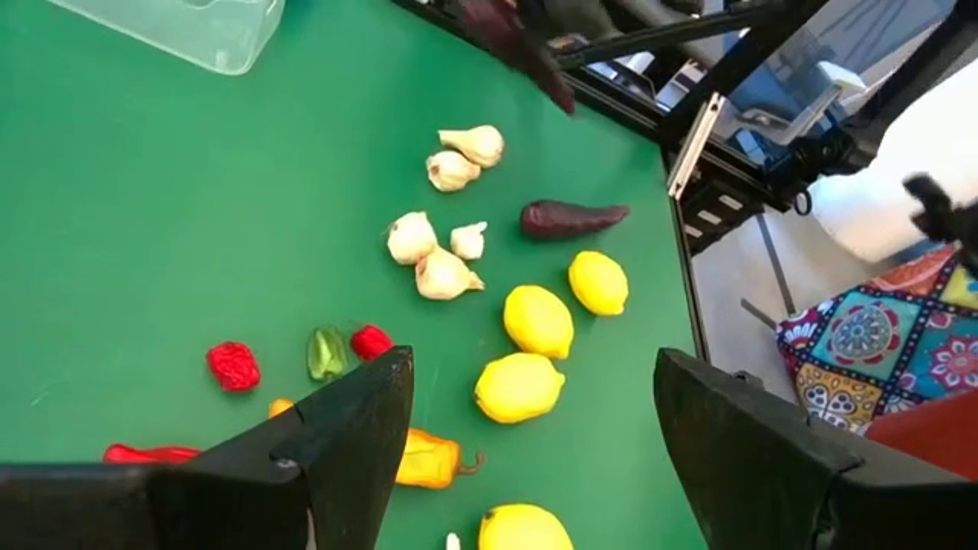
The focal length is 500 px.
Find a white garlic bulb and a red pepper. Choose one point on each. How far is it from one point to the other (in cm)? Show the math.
White garlic bulb: at (453, 170), depth ≈ 47.7 cm
Red pepper: at (233, 361), depth ≈ 30.4 cm
Difference in the image plane ≈ 19.8 cm
Depth difference = 47.7 − 30.4 = 17.3 cm
Total distance = √(difference in the image plane² + depth difference²) = √(19.8² + 17.3²) = 26.3 cm
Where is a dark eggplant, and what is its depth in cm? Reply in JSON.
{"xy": [555, 220], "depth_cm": 49.6}
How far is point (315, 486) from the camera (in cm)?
6.6
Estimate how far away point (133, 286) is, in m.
0.316
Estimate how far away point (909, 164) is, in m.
2.741
